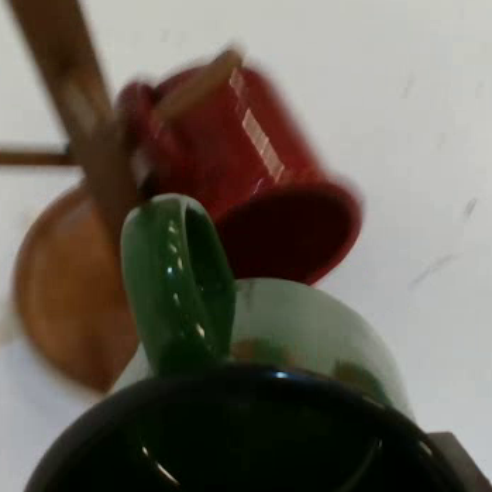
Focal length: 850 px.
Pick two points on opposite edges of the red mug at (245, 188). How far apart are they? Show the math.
Actual span ≈ 12.3 cm
Opposite edges: (164, 81), (315, 280)
Span in pixels = sqrt((315 - 164)^2 + (280 - 81)^2) = 250 px
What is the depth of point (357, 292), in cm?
48.3
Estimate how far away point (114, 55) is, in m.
0.561
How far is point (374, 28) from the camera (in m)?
0.560
